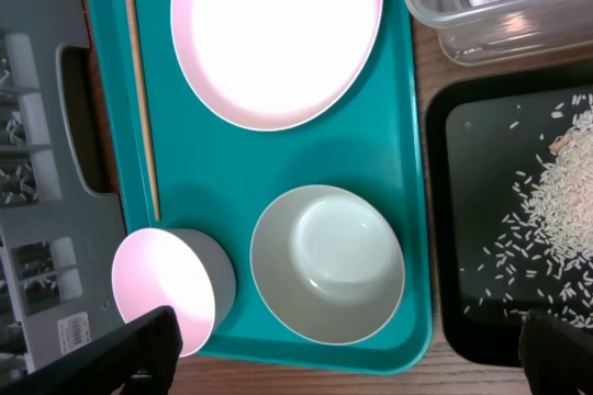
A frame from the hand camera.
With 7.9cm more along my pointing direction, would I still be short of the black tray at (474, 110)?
yes
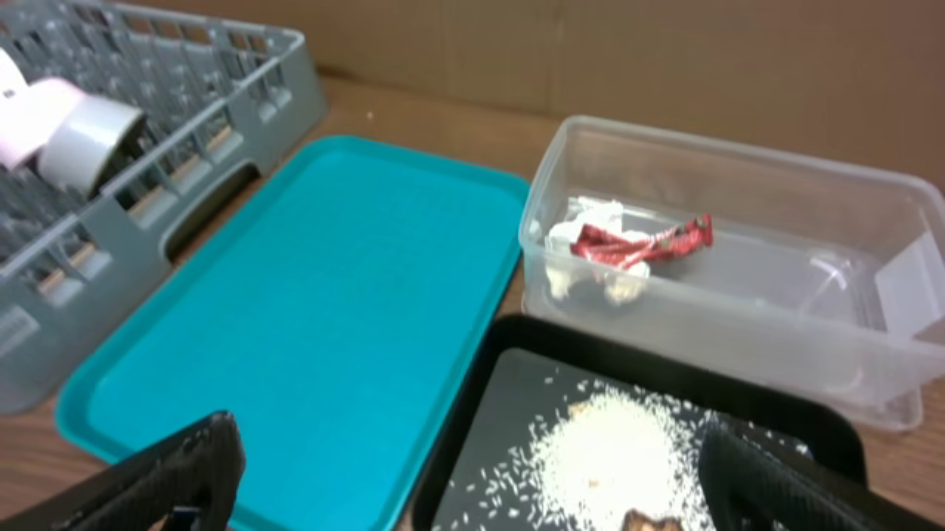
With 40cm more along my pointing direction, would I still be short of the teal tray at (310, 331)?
no
